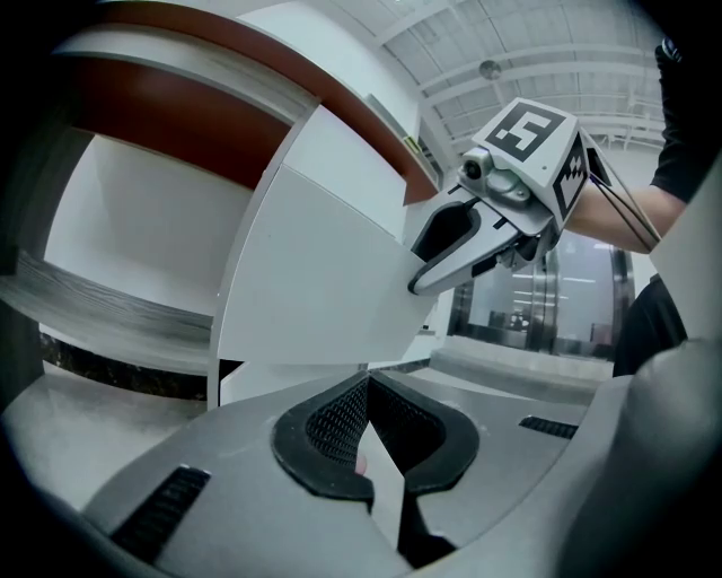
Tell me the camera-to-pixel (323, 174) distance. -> 17.6 cm, roughly.
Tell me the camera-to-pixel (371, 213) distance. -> 23.3 cm, roughly.
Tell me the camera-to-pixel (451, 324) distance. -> 162.7 cm, roughly.
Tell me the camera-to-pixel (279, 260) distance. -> 8.8 cm, roughly.
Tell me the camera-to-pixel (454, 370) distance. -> 129.7 cm, roughly.
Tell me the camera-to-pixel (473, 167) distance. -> 11.5 cm, roughly.
